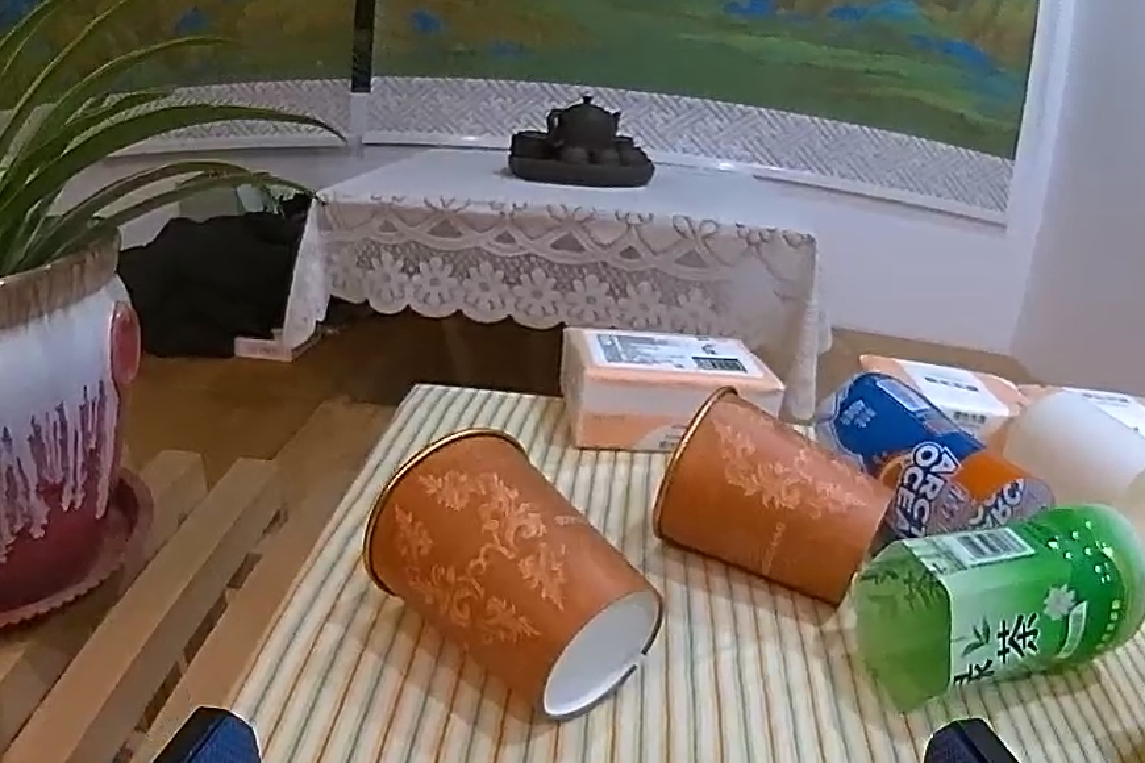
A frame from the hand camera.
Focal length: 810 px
What would you say the width of the fallen orange patterned paper cup is (millimetres)? Answer: approx. 58 mm
The fallen orange patterned paper cup is how far from the camera (millimetres)? Answer: approx. 243 mm
